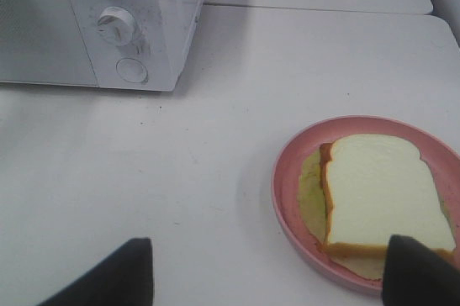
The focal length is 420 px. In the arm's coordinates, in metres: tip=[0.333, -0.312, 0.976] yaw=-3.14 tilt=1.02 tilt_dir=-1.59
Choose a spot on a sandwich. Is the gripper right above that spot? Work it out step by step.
Sandwich: pixel (378, 192)
Where the gripper would land: below the picture
Error right in the picture ≈ 0.112 m
Error up in the picture ≈ 0.158 m
Picture right, in the arm's axes = (cos(yaw), sin(yaw)) = (cos(-3.14), sin(-3.14)) = (-1.000, -0.002)
Picture up, in the arm's axes = (-sin(yaw), cos(yaw)) = (0.002, -1.000)
Move = error right * picture right + error up * picture up = 0.112 * (-1.000, -0.002) + 0.158 * (0.002, -1.000) = (-0.112, -0.158) m
New position = tip + move = (0.333, -0.312) + (-0.112, -0.158) = (0.221, -0.470) m
Length of the move = sqrt((-0.112)^2 + (-0.158)^2) = 0.194 m
Lined up (within 0.02 m)? 0.194 >= 0.02, so no
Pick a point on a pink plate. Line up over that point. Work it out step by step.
Pink plate: pixel (290, 212)
Where the gripper would land: below the picture
Error right in the picture ≈ 0.035 m
Error up in the picture ≈ 0.159 m
Picture right, in the arm's axes = (cos(yaw), sin(yaw)) = (cos(-3.14), sin(-3.14)) = (-1.000, -0.002)
Picture up, in the arm's axes = (-sin(yaw), cos(yaw)) = (0.002, -1.000)
Move = error right * picture right + error up * picture up = 0.035 * (-1.000, -0.002) + 0.159 * (0.002, -1.000) = (-0.035, -0.159) m
New position = tip + move = (0.333, -0.312) + (-0.035, -0.159) = (0.298, -0.471) m
Length of the move = sqrt((-0.035)^2 + (-0.159)^2) = 0.163 m
Lined up before the move (within 0.02 m)? 0.163 >= 0.02, so no
